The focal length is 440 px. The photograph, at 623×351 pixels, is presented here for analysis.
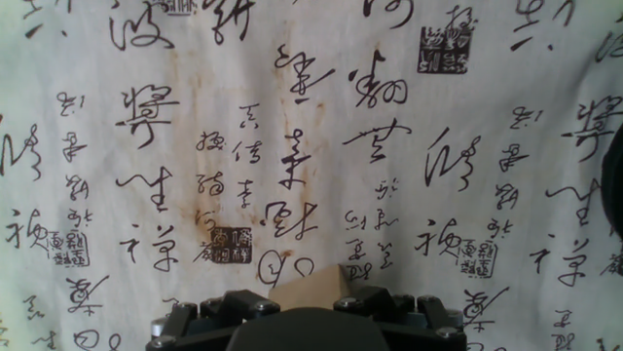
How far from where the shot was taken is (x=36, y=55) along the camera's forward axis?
0.940ft

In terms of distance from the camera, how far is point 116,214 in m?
0.32

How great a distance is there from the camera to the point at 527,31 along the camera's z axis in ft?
0.90

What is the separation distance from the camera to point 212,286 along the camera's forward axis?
33.8 cm

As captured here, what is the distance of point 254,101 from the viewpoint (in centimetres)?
29.4

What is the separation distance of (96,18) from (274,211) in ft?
0.56

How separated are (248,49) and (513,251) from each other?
0.776 ft

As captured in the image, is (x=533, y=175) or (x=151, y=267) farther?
(x=151, y=267)

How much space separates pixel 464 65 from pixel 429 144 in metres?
0.06

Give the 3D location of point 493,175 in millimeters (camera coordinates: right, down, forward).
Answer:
(125, 3, 309)

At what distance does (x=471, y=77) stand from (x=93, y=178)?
0.875ft

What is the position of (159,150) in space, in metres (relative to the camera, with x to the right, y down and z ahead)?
(-0.108, -0.014, 0.307)

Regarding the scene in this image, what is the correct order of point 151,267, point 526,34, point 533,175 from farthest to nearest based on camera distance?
1. point 151,267
2. point 533,175
3. point 526,34

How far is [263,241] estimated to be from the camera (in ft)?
1.07

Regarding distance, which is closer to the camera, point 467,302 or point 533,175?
point 533,175

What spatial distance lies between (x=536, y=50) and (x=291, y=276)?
228 mm

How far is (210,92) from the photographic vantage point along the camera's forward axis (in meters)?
0.29

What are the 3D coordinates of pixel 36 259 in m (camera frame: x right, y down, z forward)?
(-0.208, 0.066, 0.330)

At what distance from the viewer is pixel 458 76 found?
28.4 centimetres

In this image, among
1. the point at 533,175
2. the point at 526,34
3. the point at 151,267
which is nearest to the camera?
the point at 526,34

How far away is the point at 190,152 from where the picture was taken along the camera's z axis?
0.31 metres
